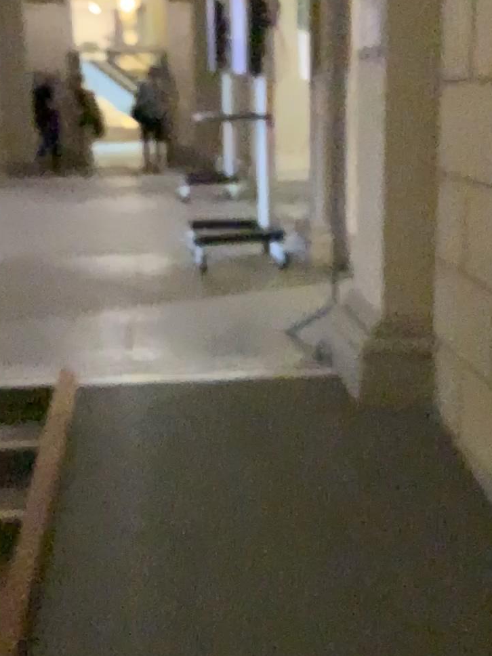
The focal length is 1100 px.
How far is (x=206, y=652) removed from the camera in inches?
94.9

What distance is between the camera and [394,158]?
375cm

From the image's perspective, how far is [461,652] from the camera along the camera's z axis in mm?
2387

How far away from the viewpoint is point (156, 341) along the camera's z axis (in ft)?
15.0

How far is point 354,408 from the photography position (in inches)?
148

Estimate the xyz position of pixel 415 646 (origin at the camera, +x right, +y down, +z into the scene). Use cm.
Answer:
(38, 71, 241)

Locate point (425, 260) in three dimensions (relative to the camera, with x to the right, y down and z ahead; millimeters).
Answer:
(620, -233, 3791)

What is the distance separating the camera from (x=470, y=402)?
10.7 ft

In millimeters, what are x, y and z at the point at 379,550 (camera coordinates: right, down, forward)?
(350, 582, 2846)

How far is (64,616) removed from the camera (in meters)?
2.56

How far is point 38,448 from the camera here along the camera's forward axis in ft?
11.2

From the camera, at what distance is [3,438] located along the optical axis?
3.78 meters
